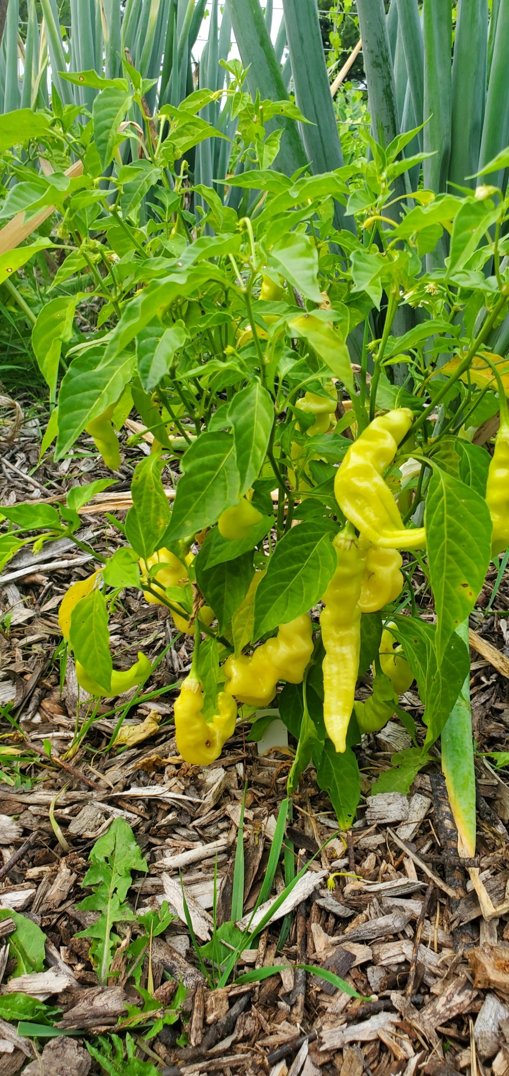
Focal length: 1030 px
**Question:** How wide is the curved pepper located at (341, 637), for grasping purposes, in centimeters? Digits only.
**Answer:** 2

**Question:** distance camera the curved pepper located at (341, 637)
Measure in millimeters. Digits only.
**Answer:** 536

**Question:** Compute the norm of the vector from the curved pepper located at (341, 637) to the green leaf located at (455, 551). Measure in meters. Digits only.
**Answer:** 0.10

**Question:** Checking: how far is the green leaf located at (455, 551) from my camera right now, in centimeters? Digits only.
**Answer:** 45

